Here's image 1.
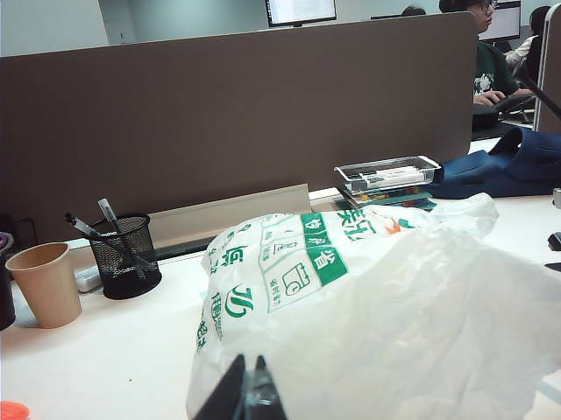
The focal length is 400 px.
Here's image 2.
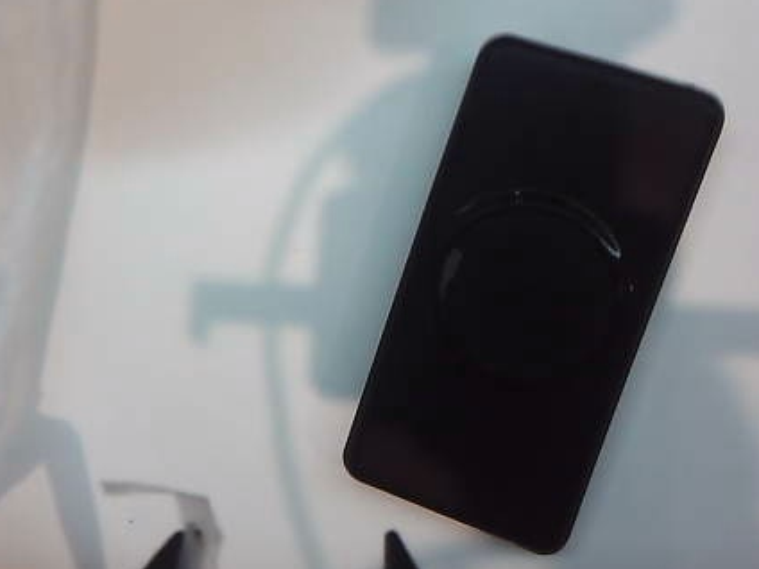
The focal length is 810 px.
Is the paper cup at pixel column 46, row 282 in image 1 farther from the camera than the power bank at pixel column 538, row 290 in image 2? Yes.
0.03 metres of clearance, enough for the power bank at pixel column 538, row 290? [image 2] No.
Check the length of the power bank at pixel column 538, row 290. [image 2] 0.142 metres.
